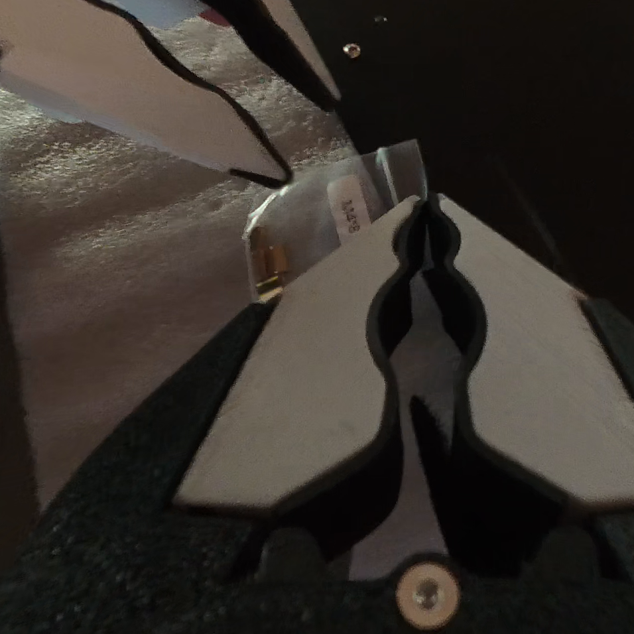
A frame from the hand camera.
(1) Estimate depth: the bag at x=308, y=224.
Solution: 16.6 cm
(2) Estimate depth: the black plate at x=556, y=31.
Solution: 15.0 cm
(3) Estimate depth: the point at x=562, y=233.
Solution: 14.2 cm
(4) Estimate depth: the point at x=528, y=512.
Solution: 6.7 cm
